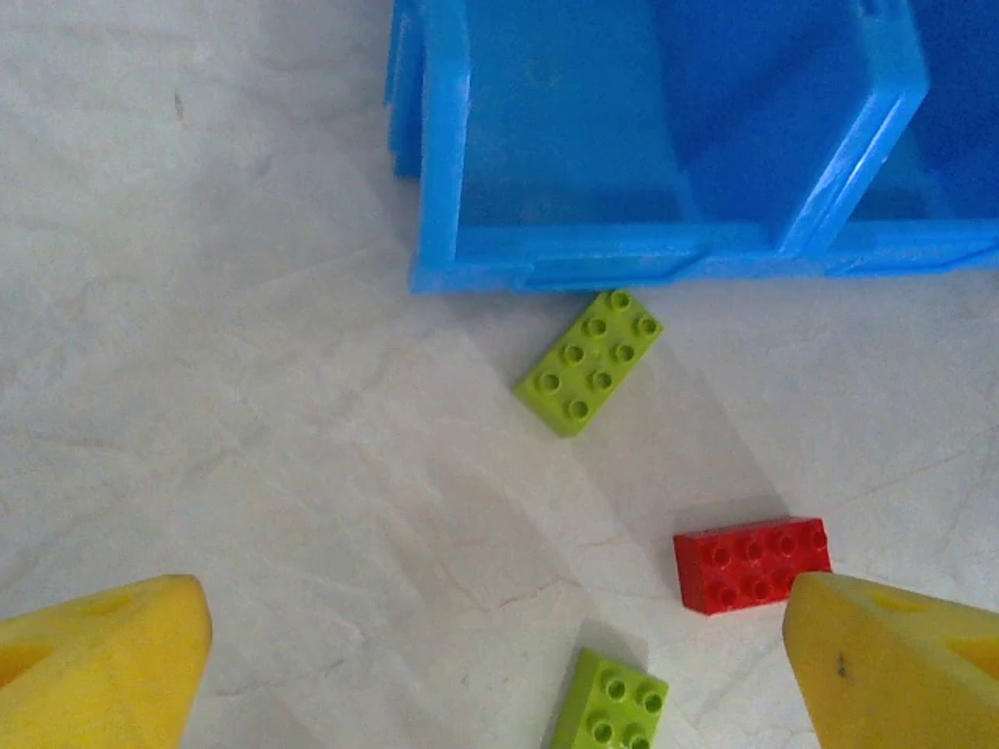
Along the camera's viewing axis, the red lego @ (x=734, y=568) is 10.0in out.
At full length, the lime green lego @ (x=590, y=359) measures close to 2.6in.
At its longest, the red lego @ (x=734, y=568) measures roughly 2.6in.
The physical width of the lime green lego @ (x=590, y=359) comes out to 1.2in.
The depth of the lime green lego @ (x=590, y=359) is 10.0in.
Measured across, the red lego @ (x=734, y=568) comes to 1.3in.
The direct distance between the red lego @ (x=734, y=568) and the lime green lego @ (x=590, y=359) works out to 4.2in.
